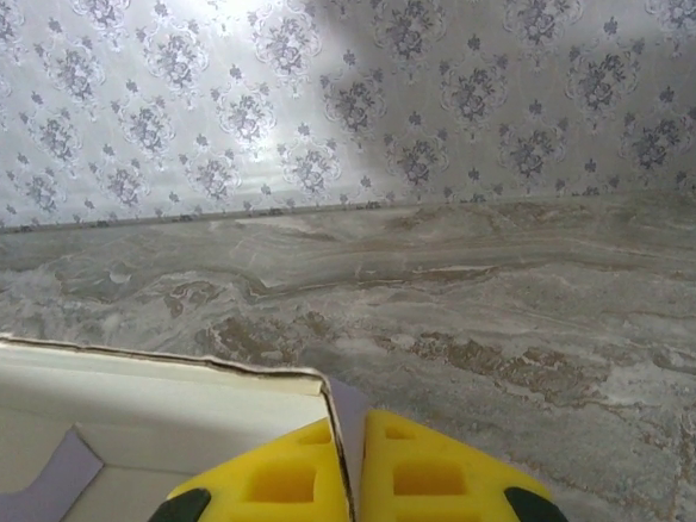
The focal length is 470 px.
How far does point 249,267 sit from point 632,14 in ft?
1.314

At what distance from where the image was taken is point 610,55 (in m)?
0.413

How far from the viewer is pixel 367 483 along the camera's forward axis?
6.5 cm

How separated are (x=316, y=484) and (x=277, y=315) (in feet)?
1.016

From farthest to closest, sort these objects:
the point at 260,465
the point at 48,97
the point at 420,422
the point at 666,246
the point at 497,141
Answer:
the point at 48,97 → the point at 497,141 → the point at 666,246 → the point at 420,422 → the point at 260,465

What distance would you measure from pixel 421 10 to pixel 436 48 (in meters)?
0.035

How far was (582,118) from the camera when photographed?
17.54 inches

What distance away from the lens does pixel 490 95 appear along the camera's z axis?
0.445 m

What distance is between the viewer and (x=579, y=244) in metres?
0.388

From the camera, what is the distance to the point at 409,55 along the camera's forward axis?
43.5cm

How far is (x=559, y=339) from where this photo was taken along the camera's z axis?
1.005 feet

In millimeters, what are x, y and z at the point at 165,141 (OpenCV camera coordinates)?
(-203, -133, 517)

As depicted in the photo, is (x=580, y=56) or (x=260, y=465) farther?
(x=580, y=56)

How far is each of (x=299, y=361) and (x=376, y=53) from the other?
0.970 ft

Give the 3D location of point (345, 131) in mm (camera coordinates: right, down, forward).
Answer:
(-3, -135, 485)

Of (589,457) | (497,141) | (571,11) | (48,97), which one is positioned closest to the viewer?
(589,457)

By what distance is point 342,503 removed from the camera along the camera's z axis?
0.198 feet

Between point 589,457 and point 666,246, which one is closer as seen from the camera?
point 589,457

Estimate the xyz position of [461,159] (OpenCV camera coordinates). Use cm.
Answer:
(11.9, -10.6, 48.4)

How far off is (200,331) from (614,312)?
0.998 feet

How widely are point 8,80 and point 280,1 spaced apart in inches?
12.50

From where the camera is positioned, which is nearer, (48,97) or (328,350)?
(328,350)

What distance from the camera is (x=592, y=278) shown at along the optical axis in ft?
1.153
